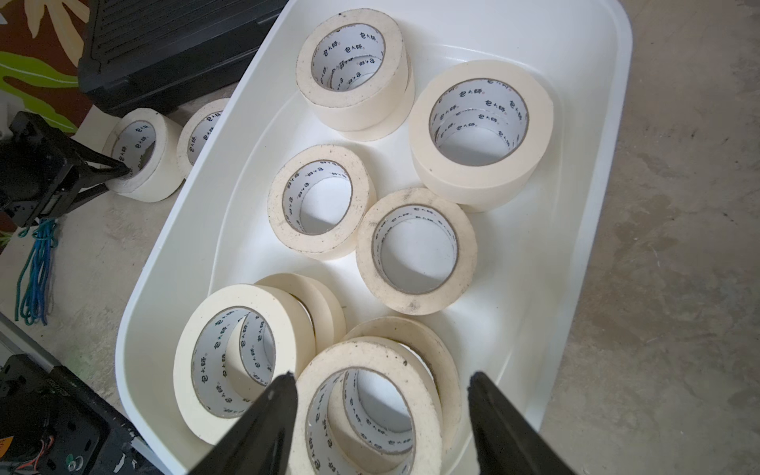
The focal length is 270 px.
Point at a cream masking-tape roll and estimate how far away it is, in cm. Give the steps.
Position in the image: (141, 144)
Edges: (139, 108), (145, 201)
Size in the image = √((145 − 139)² + (201 − 108)²) = 93 px
Actual size ≈ 12.7 cm
Depth = focal length × actual size ÷ size in the image = 270 × 12.7 ÷ 93 = 36.9 cm
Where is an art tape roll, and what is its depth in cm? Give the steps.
Position in the image: (489, 94)
Edges: (420, 95), (536, 165)
Size in the image = √((536 − 420)² + (165 − 95)²) = 135 px
Actual size ≈ 11.5 cm
Depth = focal length × actual size ÷ size in the image = 270 × 11.5 ÷ 135 = 23.0 cm
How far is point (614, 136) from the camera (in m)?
0.184
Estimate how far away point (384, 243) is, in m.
0.292
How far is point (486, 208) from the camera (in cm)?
25.6
